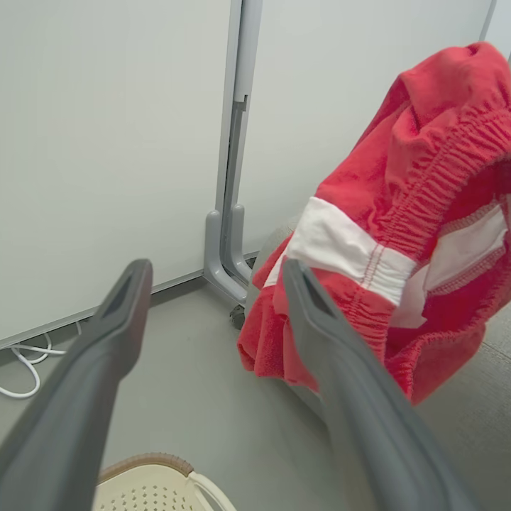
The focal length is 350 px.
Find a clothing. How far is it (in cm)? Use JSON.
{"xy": [410, 236], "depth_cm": 14.2}
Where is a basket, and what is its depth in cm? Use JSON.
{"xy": [152, 483], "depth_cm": 41.7}
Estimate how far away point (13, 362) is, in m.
0.689
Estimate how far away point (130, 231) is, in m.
0.718
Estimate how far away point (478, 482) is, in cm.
35.7
